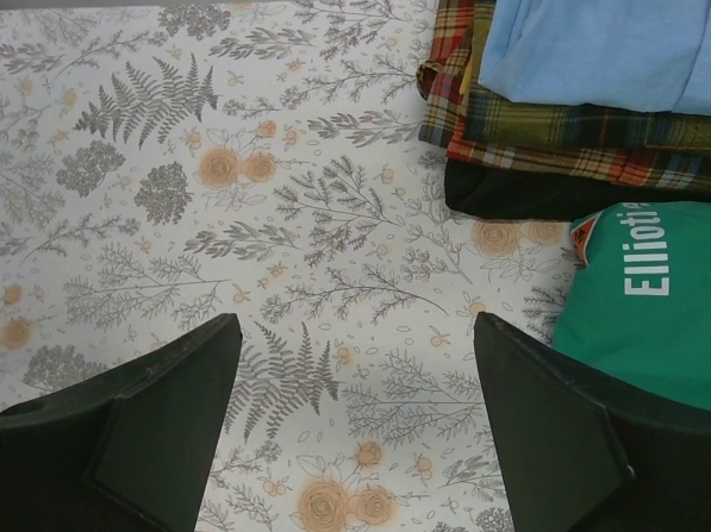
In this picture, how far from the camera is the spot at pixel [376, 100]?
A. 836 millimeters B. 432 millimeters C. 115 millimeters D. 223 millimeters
B. 432 millimeters

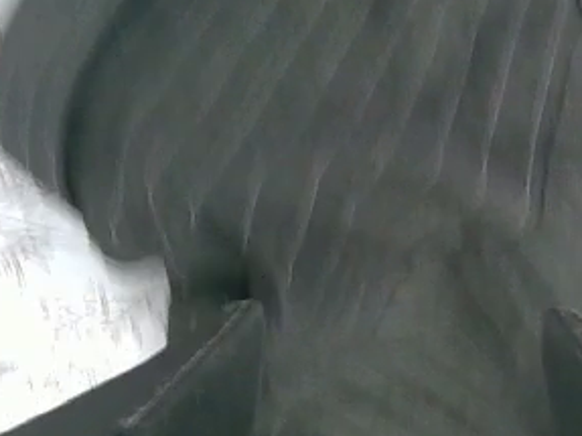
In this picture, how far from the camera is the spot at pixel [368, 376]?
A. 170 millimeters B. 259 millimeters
B. 259 millimeters

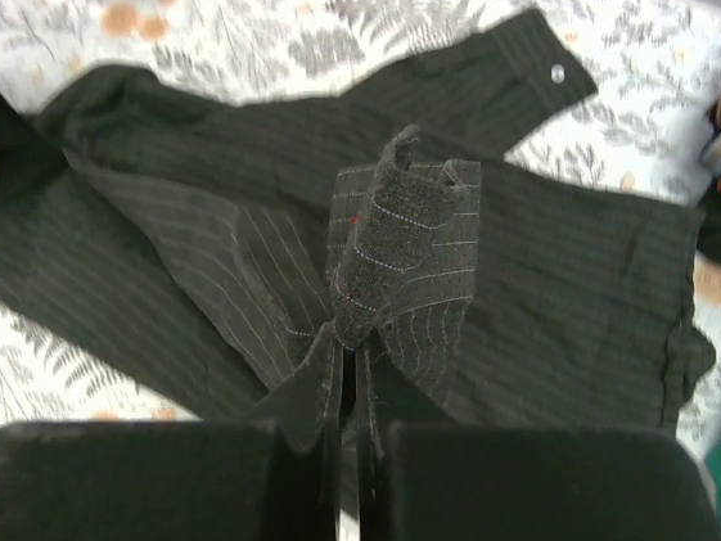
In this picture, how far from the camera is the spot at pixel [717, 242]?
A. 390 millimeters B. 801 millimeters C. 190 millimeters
A. 390 millimeters

